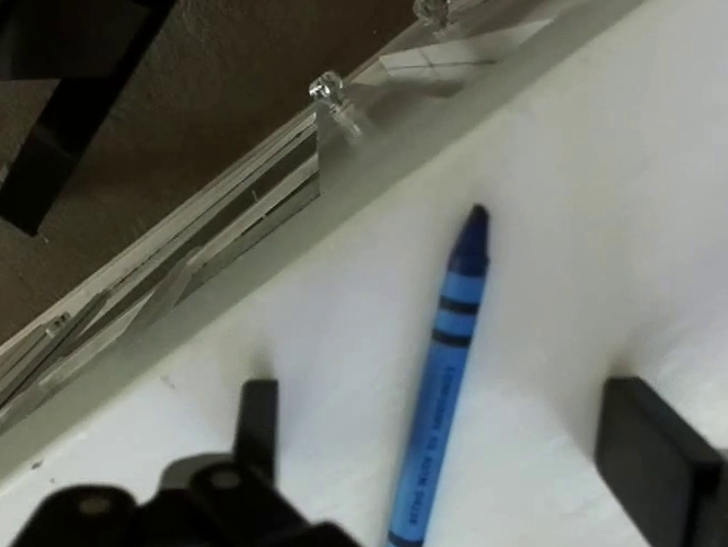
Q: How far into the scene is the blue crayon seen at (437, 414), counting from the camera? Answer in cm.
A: 17
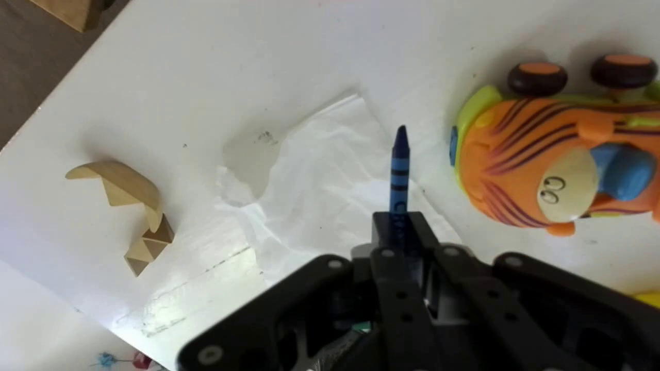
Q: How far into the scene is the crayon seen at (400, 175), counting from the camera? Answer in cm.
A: 16
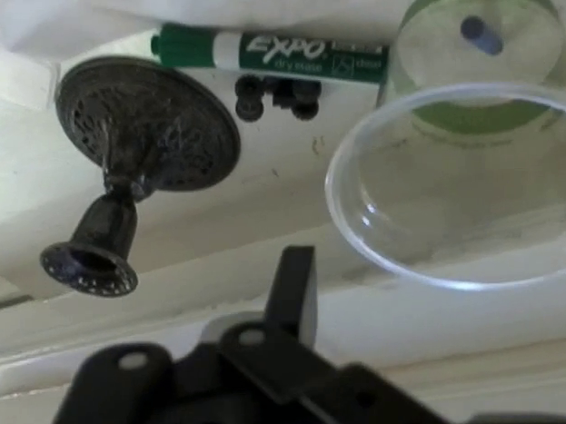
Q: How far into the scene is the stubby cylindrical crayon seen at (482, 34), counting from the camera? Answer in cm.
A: 22
